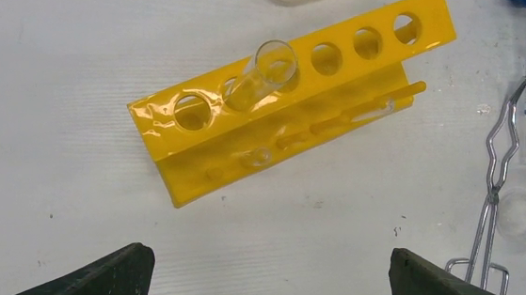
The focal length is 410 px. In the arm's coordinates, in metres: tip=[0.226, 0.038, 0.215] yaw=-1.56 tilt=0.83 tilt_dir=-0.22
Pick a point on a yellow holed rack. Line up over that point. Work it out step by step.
Yellow holed rack: at (358, 62)
Spot straight below the gripper: (221, 208)
Gap right in the picture ≈ 0.084 m
Gap up in the picture ≈ 0.106 m
Picture right, in the arm's axes = (cos(yaw), sin(yaw)) = (cos(-1.56), sin(-1.56)) = (0.011, -1.000)
Picture up, in the arm's axes = (-sin(yaw), cos(yaw)) = (1.000, 0.011)
Move = gap right × picture right + gap up × picture up = 0.084 × (0.011, -1.000) + 0.106 × (1.000, 0.011) = (0.107, -0.083) m
Goal = tip + move = (0.226, 0.038) + (0.107, -0.083) = (0.333, -0.045) m
Length of the move = √(0.107² + (-0.083)²) = 0.135 m
Lined up before moving (within 0.02 m)? 0.135 ≥ 0.02, so no
